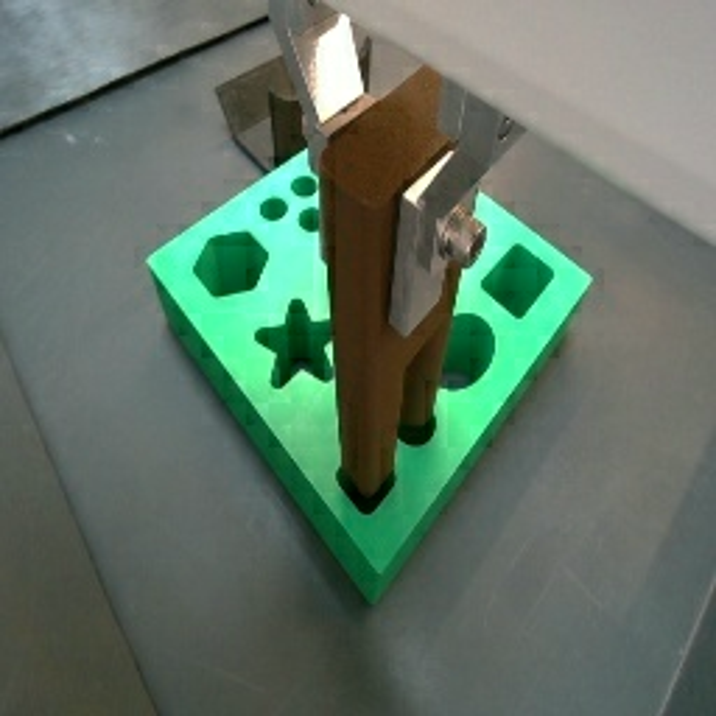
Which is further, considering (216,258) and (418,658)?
(216,258)

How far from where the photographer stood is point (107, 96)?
497 mm

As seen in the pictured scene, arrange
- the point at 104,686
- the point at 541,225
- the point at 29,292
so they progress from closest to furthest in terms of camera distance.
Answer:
1. the point at 104,686
2. the point at 29,292
3. the point at 541,225

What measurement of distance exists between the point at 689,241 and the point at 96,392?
1.756 ft

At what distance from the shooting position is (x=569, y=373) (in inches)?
13.53

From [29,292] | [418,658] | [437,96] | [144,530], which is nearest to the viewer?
[437,96]

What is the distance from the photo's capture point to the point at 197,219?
40.7 centimetres

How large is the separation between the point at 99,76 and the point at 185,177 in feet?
0.609

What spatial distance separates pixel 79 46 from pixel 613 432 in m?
0.665

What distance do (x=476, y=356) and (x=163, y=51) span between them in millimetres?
485

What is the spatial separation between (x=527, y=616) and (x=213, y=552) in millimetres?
192

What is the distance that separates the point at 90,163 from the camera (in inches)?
17.29

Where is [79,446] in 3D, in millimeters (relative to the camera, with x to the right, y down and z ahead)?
(-186, 44, 299)

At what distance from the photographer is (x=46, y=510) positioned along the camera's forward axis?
26.0cm

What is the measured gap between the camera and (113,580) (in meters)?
0.260

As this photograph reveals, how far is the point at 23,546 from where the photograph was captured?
23.8 cm

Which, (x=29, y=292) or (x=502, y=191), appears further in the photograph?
(x=502, y=191)

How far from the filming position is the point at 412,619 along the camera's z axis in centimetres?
25.7

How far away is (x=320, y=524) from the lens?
263 mm

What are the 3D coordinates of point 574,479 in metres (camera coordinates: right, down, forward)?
(0.156, 0.062, 0.302)

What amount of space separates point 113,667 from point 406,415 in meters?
0.184

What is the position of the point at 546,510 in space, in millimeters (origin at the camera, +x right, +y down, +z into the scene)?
(132, 75, 291)
